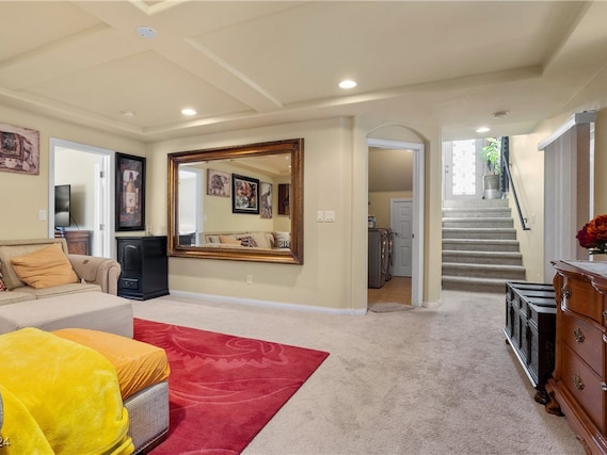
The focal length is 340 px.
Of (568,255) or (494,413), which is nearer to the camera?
(494,413)

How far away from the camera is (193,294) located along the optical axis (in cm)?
478

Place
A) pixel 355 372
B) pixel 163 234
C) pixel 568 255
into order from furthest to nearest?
pixel 163 234, pixel 568 255, pixel 355 372

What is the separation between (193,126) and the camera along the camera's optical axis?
436 centimetres

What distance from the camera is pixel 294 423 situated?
5.94ft

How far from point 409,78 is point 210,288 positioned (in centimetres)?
354

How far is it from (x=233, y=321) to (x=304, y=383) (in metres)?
1.58

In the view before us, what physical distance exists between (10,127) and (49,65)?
1.34m

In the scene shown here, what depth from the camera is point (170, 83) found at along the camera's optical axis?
3.18m

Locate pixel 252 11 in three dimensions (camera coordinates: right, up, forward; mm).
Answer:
(-311, 1305, 2025)

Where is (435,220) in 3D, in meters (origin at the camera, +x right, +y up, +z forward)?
(1.66, 0.09, 4.33)

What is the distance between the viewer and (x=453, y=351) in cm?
288

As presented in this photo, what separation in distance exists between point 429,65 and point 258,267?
2.92 m

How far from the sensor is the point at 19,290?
9.97ft

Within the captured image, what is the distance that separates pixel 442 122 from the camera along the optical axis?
4.07 m

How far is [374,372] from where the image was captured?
2.45 m

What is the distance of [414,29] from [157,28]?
1.70m

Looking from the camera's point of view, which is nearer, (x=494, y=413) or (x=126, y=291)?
(x=494, y=413)

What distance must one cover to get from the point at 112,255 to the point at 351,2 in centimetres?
435

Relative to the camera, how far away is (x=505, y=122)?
403cm

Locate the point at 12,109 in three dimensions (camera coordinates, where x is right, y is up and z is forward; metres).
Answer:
(-3.15, 1.28, 3.53)

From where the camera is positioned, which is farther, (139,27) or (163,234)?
(163,234)

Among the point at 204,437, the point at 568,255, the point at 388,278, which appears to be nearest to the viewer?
the point at 204,437
